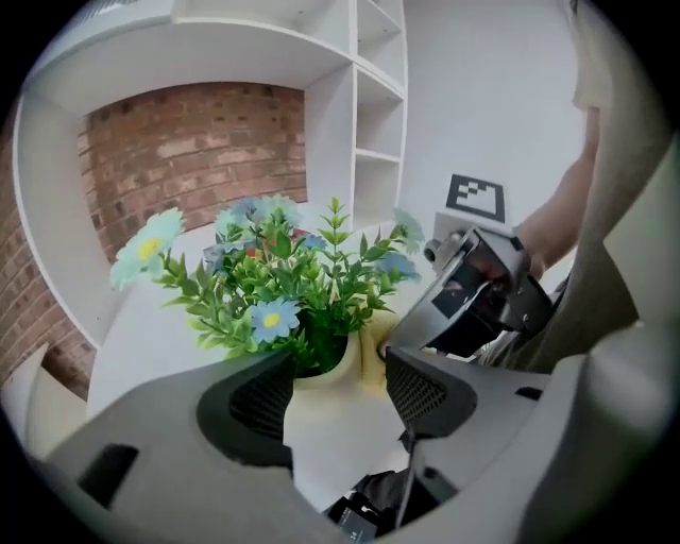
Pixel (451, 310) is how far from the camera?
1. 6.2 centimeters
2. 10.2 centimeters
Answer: 2.
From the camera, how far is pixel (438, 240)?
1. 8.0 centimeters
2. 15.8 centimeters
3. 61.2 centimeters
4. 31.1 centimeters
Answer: 2.
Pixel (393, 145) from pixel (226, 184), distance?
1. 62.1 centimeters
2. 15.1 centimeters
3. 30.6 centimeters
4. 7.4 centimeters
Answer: 1.
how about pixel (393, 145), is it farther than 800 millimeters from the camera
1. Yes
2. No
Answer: 2.
